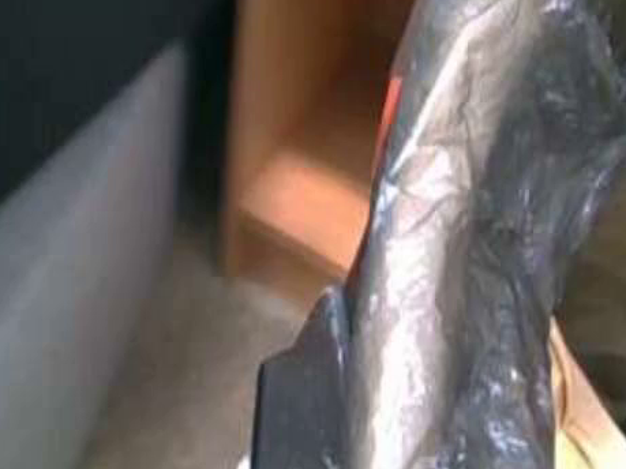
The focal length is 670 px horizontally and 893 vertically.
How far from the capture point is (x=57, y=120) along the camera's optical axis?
13.17 inches

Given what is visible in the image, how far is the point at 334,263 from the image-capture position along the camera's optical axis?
1.774ft

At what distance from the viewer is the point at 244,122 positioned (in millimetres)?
507

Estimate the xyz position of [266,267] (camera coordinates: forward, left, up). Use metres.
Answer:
(0.580, 0.040, -0.023)

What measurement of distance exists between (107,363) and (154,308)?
0.387 feet

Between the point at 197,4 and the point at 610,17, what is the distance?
1.096 feet

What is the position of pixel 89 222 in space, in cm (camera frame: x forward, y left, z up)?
(35.8, 11.9, 0.4)

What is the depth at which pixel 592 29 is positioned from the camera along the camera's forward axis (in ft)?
0.428

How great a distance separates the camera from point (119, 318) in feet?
1.428

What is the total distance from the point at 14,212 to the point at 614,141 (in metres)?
0.270

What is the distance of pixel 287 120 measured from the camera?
1.915 ft

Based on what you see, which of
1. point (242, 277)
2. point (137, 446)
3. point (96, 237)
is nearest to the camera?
point (96, 237)

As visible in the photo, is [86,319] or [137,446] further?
[137,446]

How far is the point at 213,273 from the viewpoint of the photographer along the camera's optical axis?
586 mm

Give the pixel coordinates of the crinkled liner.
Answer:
[456, 267]

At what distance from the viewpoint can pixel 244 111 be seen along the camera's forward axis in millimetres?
503

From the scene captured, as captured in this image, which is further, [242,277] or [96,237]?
[242,277]

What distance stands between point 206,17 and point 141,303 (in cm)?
15.4
